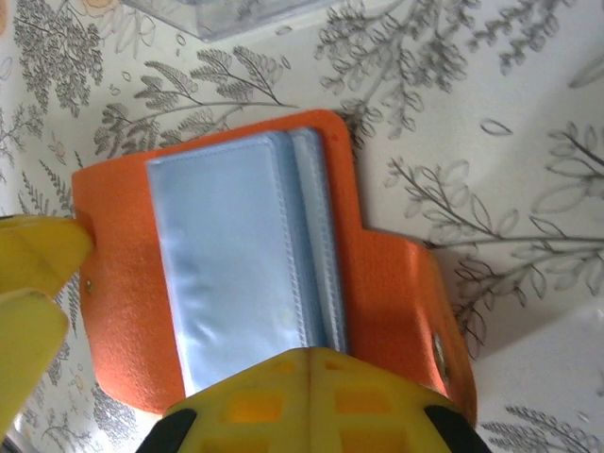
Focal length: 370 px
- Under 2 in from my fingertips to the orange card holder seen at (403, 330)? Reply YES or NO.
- YES.
